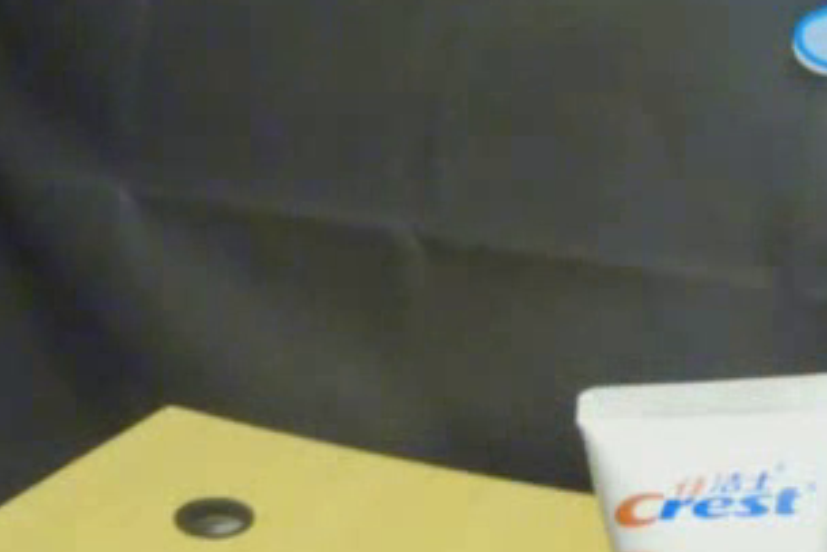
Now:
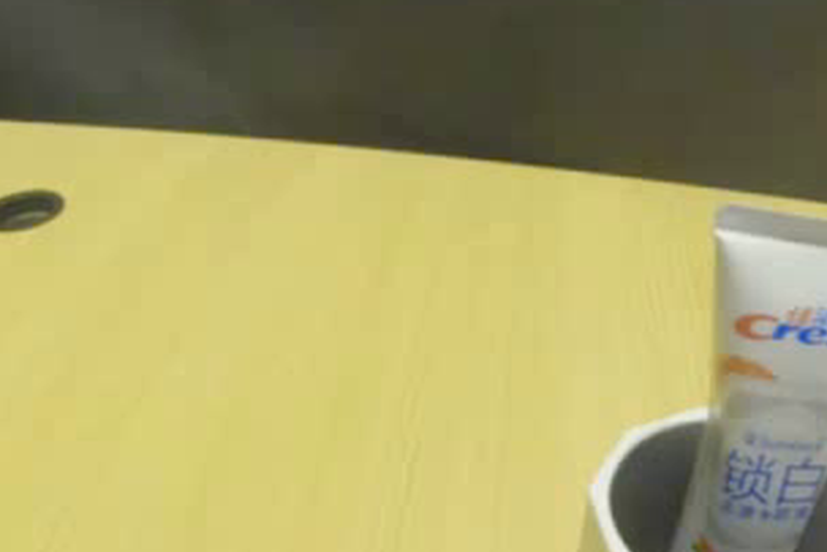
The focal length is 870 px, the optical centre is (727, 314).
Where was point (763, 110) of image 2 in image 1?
out of view
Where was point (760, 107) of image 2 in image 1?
out of view
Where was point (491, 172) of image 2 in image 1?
hidden
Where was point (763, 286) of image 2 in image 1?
moved
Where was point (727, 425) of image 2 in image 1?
moved
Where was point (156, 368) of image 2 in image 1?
out of view
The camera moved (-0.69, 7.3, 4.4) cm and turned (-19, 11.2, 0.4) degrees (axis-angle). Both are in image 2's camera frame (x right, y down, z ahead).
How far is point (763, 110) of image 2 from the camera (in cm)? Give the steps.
In image 1: out of view, so can't triangulate
Estimated depth: about 68.6 cm
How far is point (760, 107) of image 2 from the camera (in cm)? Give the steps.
In image 1: out of view, so can't triangulate
Estimated depth: about 68.5 cm
